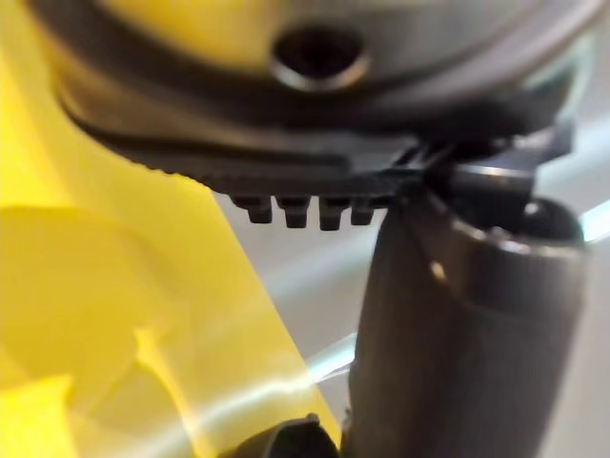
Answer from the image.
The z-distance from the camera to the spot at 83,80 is 4.5 cm.
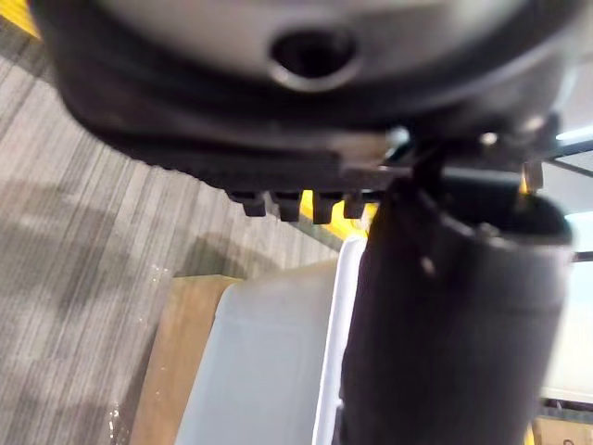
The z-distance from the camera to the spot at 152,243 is 69.5 cm.
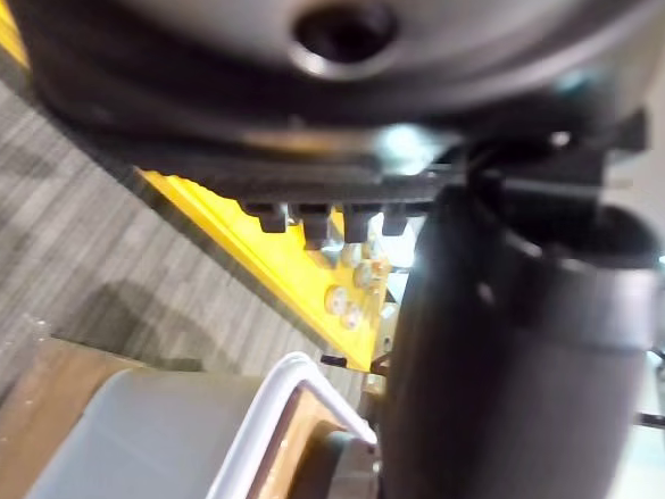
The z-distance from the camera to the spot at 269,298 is 121.3 cm.
